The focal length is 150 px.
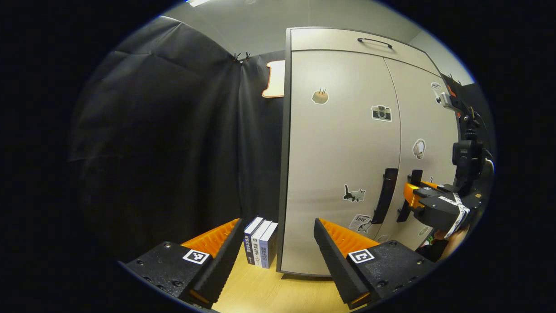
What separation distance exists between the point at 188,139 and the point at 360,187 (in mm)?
608

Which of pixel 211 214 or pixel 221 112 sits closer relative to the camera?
pixel 211 214

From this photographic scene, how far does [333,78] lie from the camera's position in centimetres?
26.3

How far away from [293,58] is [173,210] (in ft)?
2.282

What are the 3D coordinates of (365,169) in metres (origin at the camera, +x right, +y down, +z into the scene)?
(0.182, 0.032, 0.262)

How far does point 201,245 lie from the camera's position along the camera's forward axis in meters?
0.079

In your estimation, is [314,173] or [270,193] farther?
[270,193]

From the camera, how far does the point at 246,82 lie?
79.7cm

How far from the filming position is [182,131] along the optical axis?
1.534ft

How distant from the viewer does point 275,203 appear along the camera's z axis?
0.788 m

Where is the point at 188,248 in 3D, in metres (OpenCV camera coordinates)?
(-0.061, 0.071, 0.064)

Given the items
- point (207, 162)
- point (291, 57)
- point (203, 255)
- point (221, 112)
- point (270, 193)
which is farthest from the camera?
point (270, 193)

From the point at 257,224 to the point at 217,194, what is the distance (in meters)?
0.285

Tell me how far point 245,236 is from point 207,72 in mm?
842

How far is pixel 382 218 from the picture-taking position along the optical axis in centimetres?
22.3

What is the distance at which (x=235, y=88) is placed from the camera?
77.8cm

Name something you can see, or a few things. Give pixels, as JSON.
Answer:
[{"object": "table", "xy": [265, 293]}]

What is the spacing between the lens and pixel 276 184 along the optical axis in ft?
2.560
